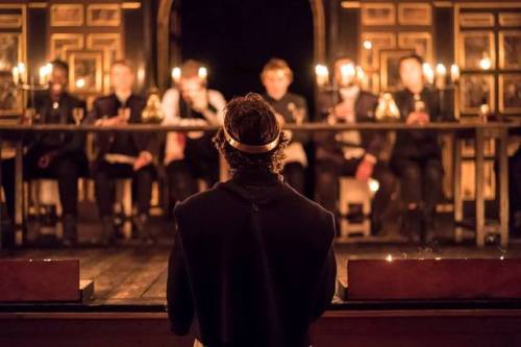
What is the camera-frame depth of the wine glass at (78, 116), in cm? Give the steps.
Opposite edges: (78, 107), (78, 125)
True size across the view ≈ 12.7 cm
Apparent size = 125 - 107 = 18 px
Focal length ≈ 1330 px
Depth = focal length · true size / apparent size = 1330 · 12.7 / 18 = 938.4 cm
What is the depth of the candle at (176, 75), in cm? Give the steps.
Opposite edges: (176, 66), (176, 83)
True size across the view ≈ 12.0 cm
Apparent size = 83 - 66 = 17 px
Depth = focal length · true size / apparent size = 1330 · 12.0 / 17 = 938.8 cm
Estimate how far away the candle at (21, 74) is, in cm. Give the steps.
Opposite edges: (20, 62), (24, 83)
True size across the view ≈ 16.2 cm
Apparent size = √((24 - 20)² + (83 - 62)²) = 21 px
Depth = focal length · true size / apparent size = 1330 · 16.2 / 21 = 1026.0 cm
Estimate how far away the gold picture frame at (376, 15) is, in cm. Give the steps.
Opposite edges: (360, 14), (395, 14)
True size across the view ≈ 32.3 cm
Apparent size = 395 - 360 = 35 px
Depth = focal length · true size / apparent size = 1330 · 32.3 / 35 = 1227.4 cm
